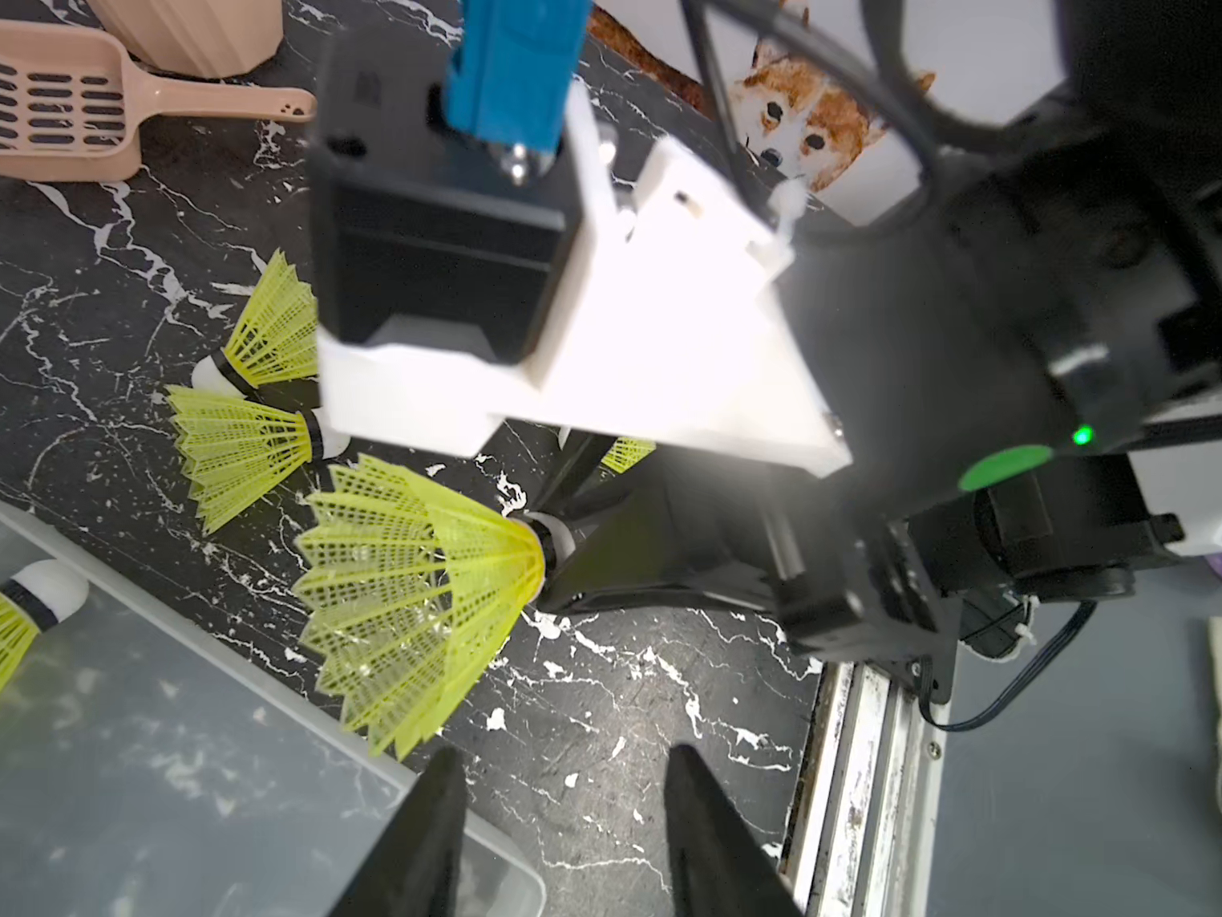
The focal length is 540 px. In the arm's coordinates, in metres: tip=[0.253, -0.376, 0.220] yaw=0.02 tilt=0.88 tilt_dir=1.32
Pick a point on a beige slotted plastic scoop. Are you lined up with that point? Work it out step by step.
Beige slotted plastic scoop: pixel (17, 109)
Where the gripper would land if lowered straight down: (449, 721)
Offset right in the image ≈ -0.263 m
Offset up in the image ≈ 0.302 m
Image right, in the arm's axes = (cos(yaw), sin(yaw)) = (cos(0.02), sin(0.02)) = (1.000, 0.020)
Image up, in the arm's axes = (-sin(yaw), cos(yaw)) = (-0.020, 1.000)
Move = offset right · image right + offset up · image up = -0.263 · (1.000, 0.020) + 0.302 · (-0.020, 1.000) = (-0.269, 0.297) m
Target = tip + move = (0.253, -0.376) + (-0.269, 0.297) = (-0.016, -0.079) m
Length of the move = √((-0.269)² + 0.297²) = 0.401 m
Lined up (within 0.02 m)? 0.401 ≥ 0.02, so no
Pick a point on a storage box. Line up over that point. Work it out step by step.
Storage box: pixel (151, 801)
Where the gripper would land if lowered straight down: (449, 721)
Offset right in the image ≈ -0.126 m
Offset up in the image ≈ -0.027 m
Image right, in the arm's axes = (cos(yaw), sin(yaw)) = (cos(0.02), sin(0.02)) = (1.000, 0.020)
Image up, in the arm's axes = (-sin(yaw), cos(yaw)) = (-0.020, 1.000)
Move = offset right · image right + offset up · image up = -0.126 · (1.000, 0.020) + (-0.027) · (-0.020, 1.000) = (-0.125, -0.030) m
Target = tip + move = (0.253, -0.376) + (-0.125, -0.030) = (0.128, -0.406) m
Length of the move = √((-0.125)² + (-0.030)²) = 0.129 m
Already lined up (within 0.02 m)? 0.129 ≥ 0.02, so no
